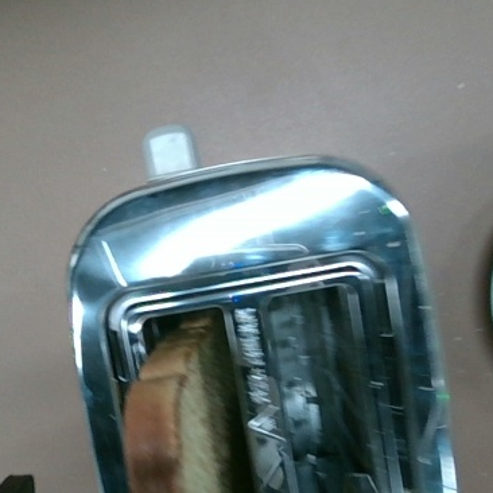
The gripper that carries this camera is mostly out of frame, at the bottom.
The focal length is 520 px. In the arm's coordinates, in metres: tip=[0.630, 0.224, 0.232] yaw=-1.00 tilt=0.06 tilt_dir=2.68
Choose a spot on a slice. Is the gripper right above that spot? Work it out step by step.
Slice: at (187, 470)
Going straight down, the gripper lands at: (198, 455)
Error right in the image ≈ -0.003 m
Error up in the image ≈ -0.003 m
Image right, in the arm's axes = (cos(yaw), sin(yaw)) = (cos(-1.00), sin(-1.00)) = (0.540, -0.841)
Image up, in the arm's axes = (-sin(yaw), cos(yaw)) = (0.841, 0.540)
Move = error right × image right + error up × image up = -0.003 × (0.540, -0.841) + (-0.003) × (0.841, 0.540) = (-0.004, 0.001) m
Goal = tip + move = (0.630, 0.224) + (-0.004, 0.001) = (0.626, 0.225) m
Length of the move = √((-0.004)² + 0.001²) = 0.004 m
Lined up (within 0.02 m)? 0.004 < 0.02, so yes
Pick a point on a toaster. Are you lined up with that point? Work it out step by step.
Toaster: at (295, 248)
Going straight down, the gripper lands at: (198, 455)
Error right in the image ≈ 0.038 m
Error up in the image ≈ 0.072 m
Image right, in the arm's axes = (cos(yaw), sin(yaw)) = (cos(-1.00), sin(-1.00)) = (0.540, -0.841)
Image up, in the arm's axes = (-sin(yaw), cos(yaw)) = (0.841, 0.540)
Move = error right × image right + error up × image up = 0.038 × (0.540, -0.841) + 0.072 × (0.841, 0.540) = (0.081, 0.007) m
Goal = tip + move = (0.630, 0.224) + (0.081, 0.007) = (0.711, 0.231) m
Length of the move = √(0.081² + 0.007²) = 0.081 m
Lined up (within 0.02 m)? 0.081 ≥ 0.02, so no
